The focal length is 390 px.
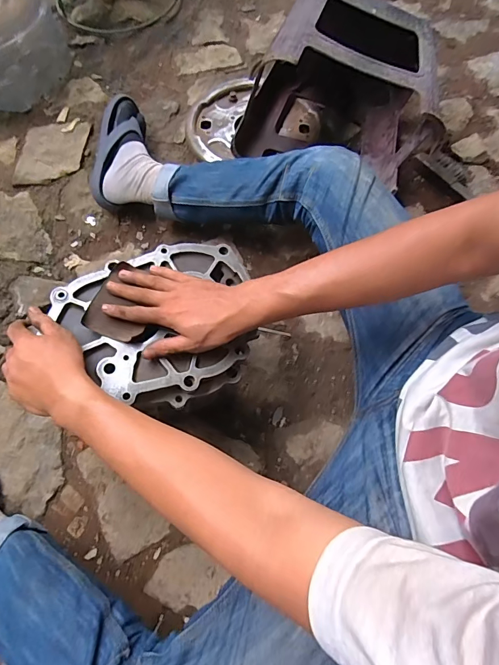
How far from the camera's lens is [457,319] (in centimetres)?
48.8

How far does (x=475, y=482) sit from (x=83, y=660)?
16.59 inches

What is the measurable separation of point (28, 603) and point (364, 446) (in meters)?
0.42

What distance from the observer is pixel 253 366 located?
714 mm

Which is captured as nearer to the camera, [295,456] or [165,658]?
[165,658]

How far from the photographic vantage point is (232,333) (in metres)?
0.43

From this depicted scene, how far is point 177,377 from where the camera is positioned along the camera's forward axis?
1.490 feet

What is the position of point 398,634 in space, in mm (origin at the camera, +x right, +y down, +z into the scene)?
(70, 144, 200)

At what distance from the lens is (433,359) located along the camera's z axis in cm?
42.4

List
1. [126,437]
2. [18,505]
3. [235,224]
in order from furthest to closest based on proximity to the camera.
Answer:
[235,224] → [18,505] → [126,437]

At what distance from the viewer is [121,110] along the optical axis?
2.534ft

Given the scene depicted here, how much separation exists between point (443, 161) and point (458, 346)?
0.59m

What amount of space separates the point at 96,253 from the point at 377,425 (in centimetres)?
62.1

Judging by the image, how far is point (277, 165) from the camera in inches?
25.43

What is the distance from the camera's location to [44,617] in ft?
1.43

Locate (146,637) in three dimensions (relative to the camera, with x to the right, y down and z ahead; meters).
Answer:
(-0.113, 0.329, 0.436)

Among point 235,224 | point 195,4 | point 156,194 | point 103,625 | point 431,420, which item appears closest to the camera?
point 431,420

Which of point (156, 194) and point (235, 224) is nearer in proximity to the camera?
point (156, 194)

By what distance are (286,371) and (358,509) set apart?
0.33 meters

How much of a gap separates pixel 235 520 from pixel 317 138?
833mm

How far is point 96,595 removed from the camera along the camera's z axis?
1.501 ft

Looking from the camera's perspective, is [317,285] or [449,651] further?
[317,285]

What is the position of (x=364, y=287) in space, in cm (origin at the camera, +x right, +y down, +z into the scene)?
(11.2, -4.6, 39.6)
